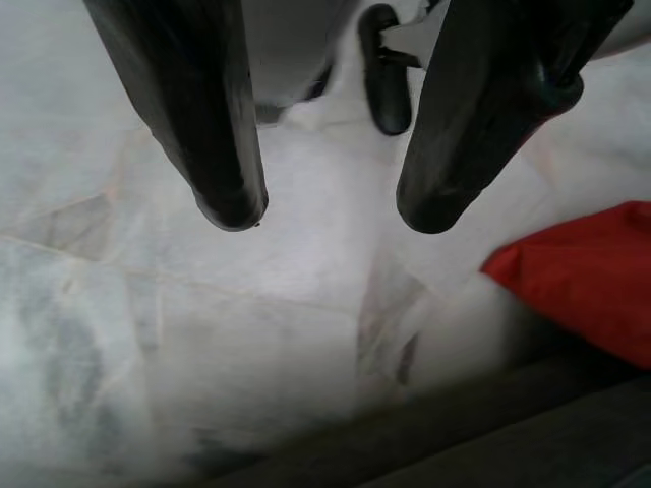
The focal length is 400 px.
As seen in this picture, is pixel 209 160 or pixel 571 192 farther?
pixel 571 192

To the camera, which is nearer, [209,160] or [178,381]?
[209,160]

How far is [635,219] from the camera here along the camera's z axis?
743 millimetres

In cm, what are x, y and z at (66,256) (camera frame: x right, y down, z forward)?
(-37.1, 1.9, 56.7)

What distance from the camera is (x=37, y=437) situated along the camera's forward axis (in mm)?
588

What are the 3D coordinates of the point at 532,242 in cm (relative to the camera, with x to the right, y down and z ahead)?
(36.0, -0.2, 70.5)

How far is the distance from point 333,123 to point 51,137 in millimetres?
395

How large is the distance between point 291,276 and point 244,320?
0.102 m

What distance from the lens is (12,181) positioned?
1.770 feet

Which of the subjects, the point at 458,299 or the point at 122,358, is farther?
the point at 458,299

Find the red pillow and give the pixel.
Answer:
[590, 273]

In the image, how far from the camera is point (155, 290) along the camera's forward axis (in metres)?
0.599

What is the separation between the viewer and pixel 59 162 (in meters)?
0.549

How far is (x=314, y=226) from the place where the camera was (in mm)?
639

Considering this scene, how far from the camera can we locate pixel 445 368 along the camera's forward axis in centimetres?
74.5

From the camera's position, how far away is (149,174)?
57.6cm

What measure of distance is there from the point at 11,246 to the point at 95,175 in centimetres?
14.8

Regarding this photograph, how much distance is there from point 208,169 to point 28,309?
2.121ft
